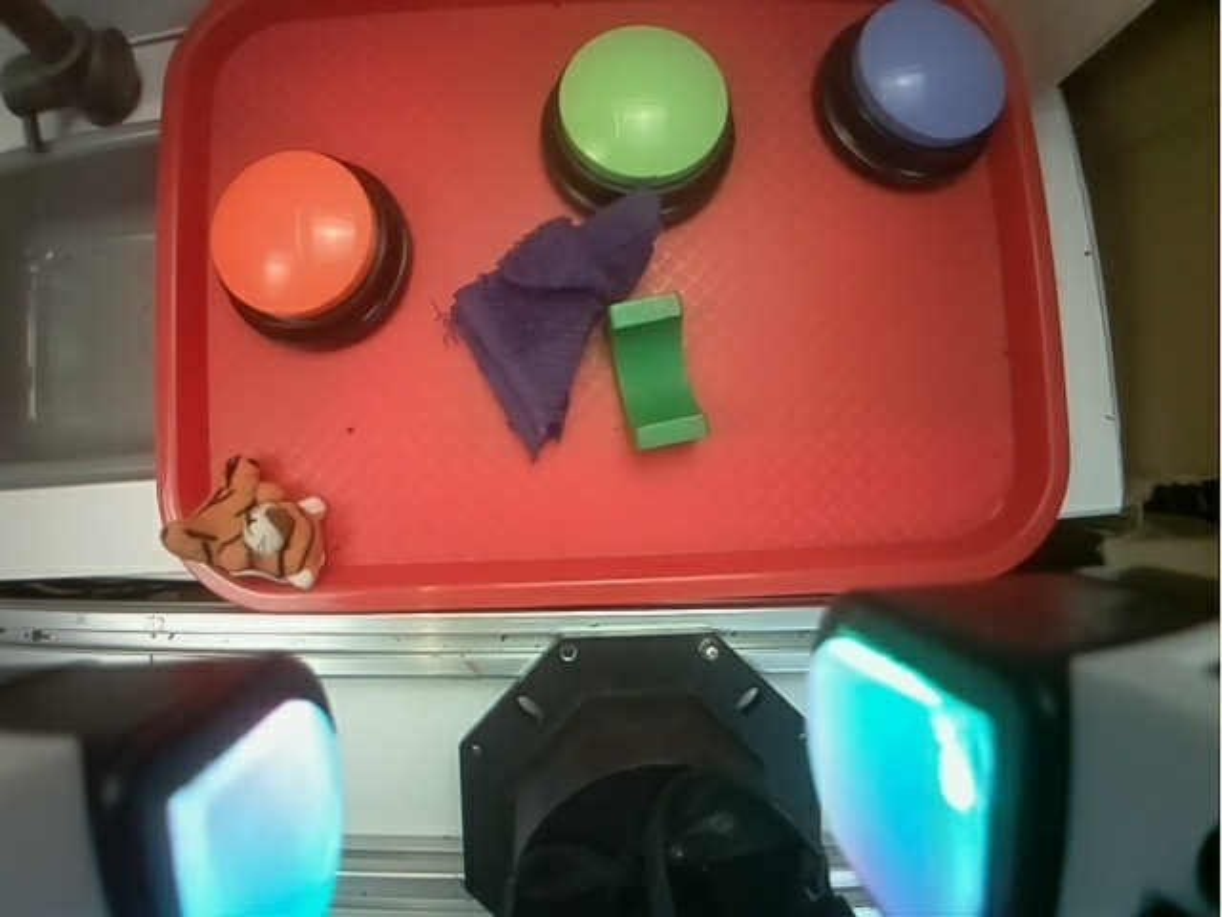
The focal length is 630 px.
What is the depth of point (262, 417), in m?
0.28
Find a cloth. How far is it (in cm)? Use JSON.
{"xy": [545, 316], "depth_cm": 26.7}
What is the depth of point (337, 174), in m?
0.25
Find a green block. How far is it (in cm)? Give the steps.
Position in the image: (657, 369)
Edge pixels: (639, 298), (671, 445)
Span in the image = sqrt((671 - 639)^2 + (445 - 298)^2) = 150 px
Physical span: about 6.1 cm
Depth = focal length * physical span / span in the image = 630 * 6.1 / 150 = 25.6 cm
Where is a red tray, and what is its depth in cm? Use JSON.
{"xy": [879, 478], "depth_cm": 28.4}
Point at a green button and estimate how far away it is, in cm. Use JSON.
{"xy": [646, 106], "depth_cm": 25.0}
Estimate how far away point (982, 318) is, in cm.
28.8
